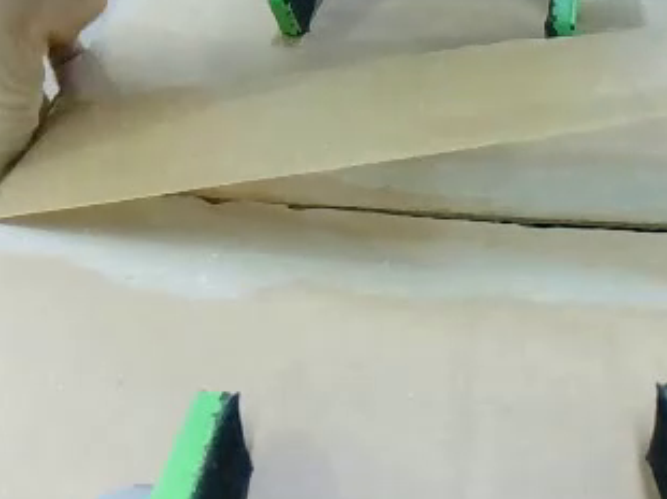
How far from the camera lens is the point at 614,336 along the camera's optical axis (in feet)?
0.536

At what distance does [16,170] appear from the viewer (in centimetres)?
22.9

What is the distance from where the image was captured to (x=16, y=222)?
0.215 m

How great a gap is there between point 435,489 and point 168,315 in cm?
7.3

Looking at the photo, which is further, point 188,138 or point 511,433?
point 188,138

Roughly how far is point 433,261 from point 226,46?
12.7 centimetres

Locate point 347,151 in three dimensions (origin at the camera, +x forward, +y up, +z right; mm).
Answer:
(187, 24, 3)

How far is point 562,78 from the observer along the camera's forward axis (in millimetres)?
190

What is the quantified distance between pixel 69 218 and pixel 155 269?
0.149ft

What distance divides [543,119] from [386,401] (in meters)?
0.078

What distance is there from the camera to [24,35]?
0.200 metres

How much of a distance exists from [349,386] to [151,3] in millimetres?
193

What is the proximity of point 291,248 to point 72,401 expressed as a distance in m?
0.064

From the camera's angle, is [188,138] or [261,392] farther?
[188,138]

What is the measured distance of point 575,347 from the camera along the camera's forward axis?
0.534 feet

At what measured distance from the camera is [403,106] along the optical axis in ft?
0.652

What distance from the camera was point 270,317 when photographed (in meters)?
0.175

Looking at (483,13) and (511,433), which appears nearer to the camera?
(511,433)

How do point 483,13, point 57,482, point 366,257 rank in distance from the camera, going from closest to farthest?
point 57,482 < point 366,257 < point 483,13

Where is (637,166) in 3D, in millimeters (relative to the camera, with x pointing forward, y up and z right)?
(206, 22, 85)

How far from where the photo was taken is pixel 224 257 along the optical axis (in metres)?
0.190

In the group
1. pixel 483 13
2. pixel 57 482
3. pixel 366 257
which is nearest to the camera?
pixel 57 482

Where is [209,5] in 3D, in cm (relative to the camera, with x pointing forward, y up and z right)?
(28.4, 9.2, -4.9)
